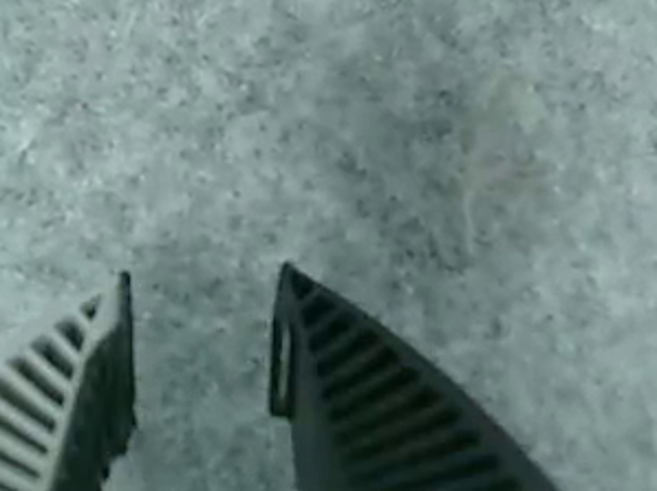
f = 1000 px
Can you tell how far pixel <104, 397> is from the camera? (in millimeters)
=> About 113 millimeters.
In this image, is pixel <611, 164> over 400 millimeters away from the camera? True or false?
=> false
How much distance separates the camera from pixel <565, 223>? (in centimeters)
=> I'd say 16.2 centimeters.
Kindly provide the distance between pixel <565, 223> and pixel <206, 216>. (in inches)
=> Roughly 2.3 inches.
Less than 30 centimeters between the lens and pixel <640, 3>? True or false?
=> true
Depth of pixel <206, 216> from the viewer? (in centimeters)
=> Estimated at 14.5 centimeters.
